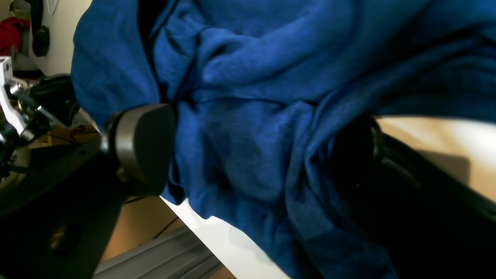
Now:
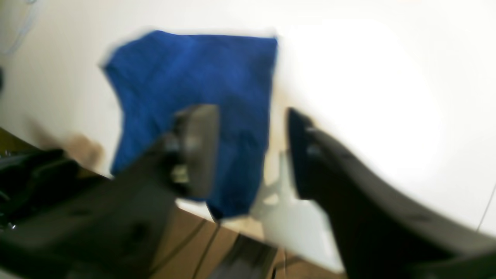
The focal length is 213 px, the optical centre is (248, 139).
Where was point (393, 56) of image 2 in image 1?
out of view
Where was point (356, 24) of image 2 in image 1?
out of view
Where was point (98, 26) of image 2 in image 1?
out of view
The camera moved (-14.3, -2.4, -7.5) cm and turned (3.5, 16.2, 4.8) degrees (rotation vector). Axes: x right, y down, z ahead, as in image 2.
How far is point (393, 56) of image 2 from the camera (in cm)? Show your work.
Same point in image 1: out of view, so can't triangulate
Depth by eye ~ 18.3 cm
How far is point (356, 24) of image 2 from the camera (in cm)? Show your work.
Same point in image 1: out of view, so can't triangulate
Depth by eye ~ 19.0 cm
